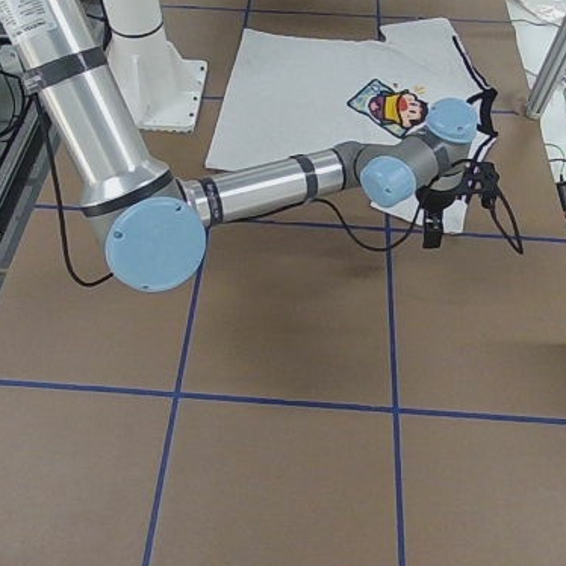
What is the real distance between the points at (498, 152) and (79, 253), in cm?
101.4
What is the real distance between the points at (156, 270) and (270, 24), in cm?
123.0
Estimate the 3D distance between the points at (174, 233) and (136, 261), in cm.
5.3
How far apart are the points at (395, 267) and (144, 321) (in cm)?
52.8
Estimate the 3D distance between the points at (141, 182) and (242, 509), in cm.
58.5
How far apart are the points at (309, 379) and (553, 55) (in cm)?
92.7
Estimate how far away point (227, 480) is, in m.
0.938
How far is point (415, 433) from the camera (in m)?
0.981
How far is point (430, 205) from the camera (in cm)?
98.5
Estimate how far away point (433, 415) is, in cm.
100.4
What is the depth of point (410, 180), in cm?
82.2
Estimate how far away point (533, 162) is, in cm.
135.1
